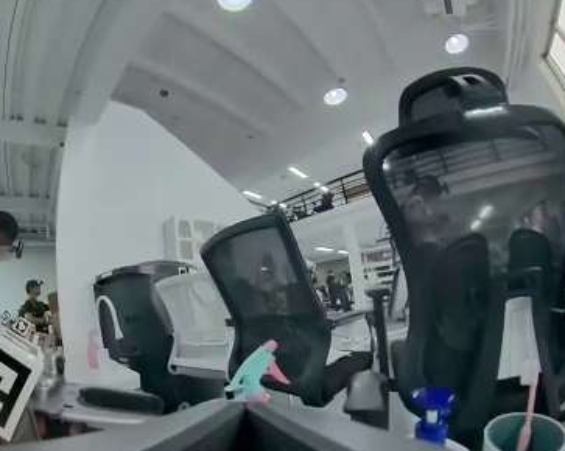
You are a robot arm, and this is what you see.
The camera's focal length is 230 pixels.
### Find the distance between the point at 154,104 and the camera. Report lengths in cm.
Close to 480.9 cm.

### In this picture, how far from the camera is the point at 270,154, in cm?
Roughly 680.0 cm.

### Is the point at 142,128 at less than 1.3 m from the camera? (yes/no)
no

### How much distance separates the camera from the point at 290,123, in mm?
Depth: 6286 mm.

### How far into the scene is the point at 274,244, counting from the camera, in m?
Roughly 0.682 m from the viewpoint.

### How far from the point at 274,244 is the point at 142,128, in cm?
Around 329.2 cm, point to point.

